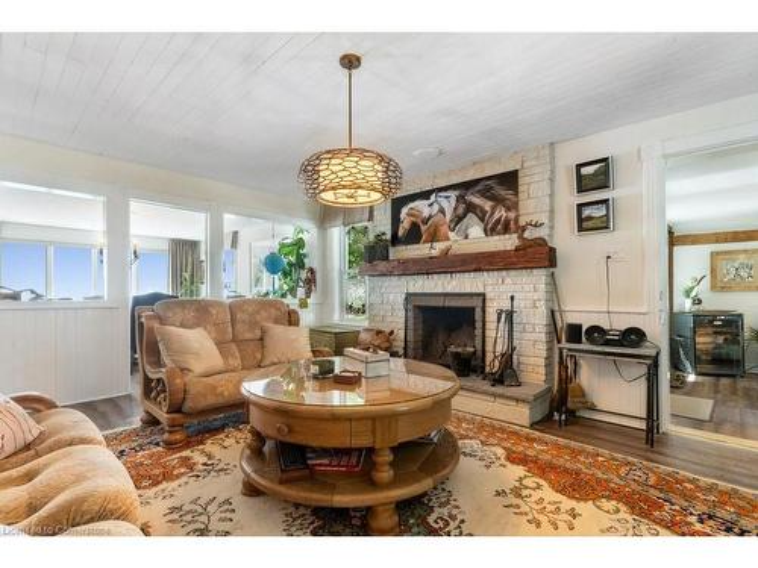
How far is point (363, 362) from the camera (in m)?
2.365
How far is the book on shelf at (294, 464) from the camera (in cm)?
183.1
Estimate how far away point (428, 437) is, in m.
2.211
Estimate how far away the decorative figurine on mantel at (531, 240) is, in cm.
356.1
